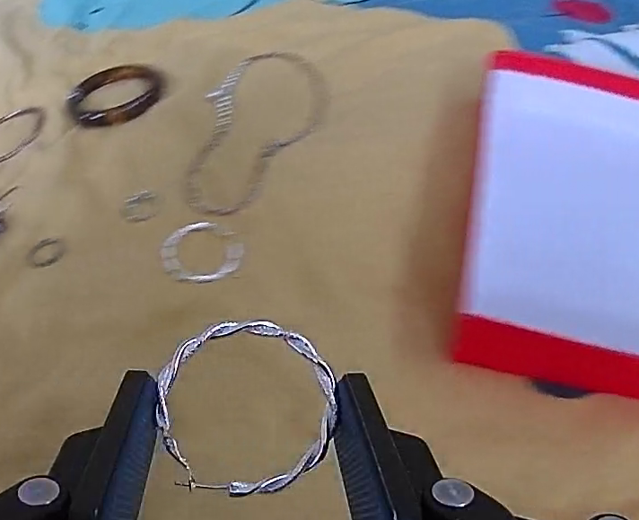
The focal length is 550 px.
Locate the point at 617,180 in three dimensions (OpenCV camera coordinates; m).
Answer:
(0.186, -0.047, 0.306)

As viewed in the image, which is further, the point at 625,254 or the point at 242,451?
the point at 625,254

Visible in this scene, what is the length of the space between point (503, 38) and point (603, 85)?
0.356ft

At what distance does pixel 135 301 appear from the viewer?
26.8 cm

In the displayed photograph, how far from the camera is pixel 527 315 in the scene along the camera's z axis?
251mm

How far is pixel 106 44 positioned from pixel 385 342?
0.37 metres

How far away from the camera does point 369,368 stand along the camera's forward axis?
0.24m

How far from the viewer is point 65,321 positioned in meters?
0.26

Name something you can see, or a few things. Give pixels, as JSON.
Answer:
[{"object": "twisted silver hoop", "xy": [247, 411]}, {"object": "open red box", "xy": [637, 353]}]

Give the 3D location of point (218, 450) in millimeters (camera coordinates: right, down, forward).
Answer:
(-40, 79, 217)

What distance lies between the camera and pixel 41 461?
0.686 feet

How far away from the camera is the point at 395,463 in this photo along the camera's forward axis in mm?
87

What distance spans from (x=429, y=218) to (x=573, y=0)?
1.122 ft

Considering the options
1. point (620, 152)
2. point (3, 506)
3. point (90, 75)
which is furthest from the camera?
point (90, 75)

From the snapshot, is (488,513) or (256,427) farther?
(256,427)

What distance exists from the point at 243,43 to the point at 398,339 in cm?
29.1

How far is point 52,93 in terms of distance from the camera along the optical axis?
403mm

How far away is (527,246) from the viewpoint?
0.28m
